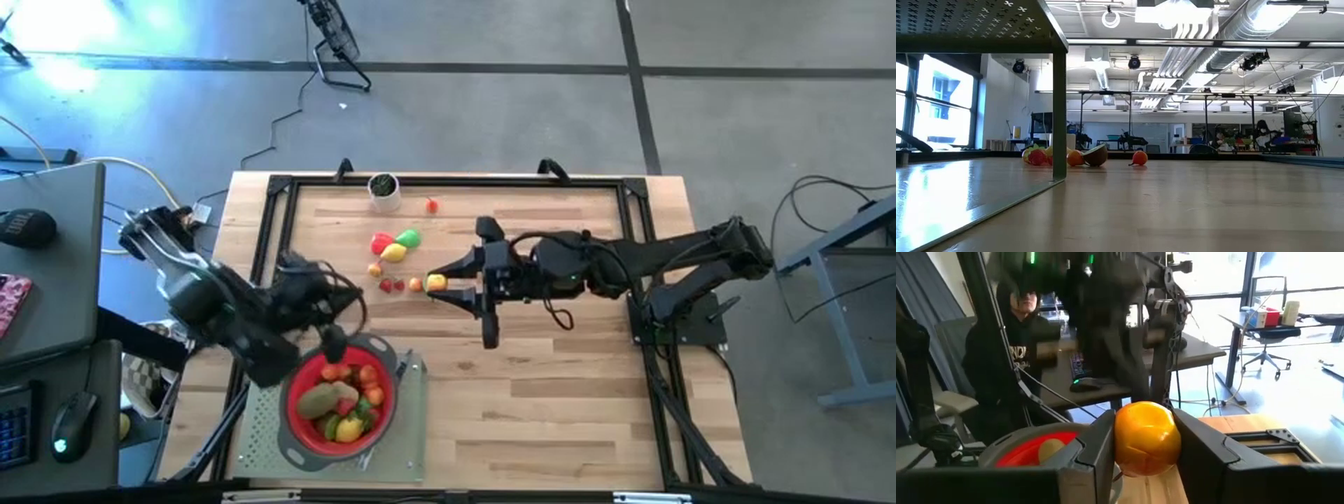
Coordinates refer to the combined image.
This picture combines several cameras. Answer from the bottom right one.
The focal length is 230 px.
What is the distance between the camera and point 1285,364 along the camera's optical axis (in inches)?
121.61

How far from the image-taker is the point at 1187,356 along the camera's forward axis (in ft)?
3.104

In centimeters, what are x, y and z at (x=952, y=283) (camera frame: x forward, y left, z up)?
(272.6, 208.7, 114.7)

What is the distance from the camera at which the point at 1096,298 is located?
242 mm

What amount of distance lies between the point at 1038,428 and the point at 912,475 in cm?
40.3

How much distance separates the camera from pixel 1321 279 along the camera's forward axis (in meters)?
3.187

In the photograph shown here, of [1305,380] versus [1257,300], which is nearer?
[1305,380]

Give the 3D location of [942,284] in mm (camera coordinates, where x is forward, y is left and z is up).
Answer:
(2484, 2010, 1038)

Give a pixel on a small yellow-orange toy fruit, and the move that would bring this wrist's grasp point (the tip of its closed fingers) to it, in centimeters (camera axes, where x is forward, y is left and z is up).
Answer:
[1147, 437], offset (-2.7, 0.2, -0.3)

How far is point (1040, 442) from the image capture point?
1.329 feet

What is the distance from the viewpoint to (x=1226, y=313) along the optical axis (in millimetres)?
2569

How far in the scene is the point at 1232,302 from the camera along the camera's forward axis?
10.916 feet

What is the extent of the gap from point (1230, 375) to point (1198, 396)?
47.6 cm

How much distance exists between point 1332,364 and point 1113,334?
389.2 centimetres

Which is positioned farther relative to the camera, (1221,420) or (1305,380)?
(1305,380)

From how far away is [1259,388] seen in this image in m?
2.647

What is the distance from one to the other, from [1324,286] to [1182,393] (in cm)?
270.7
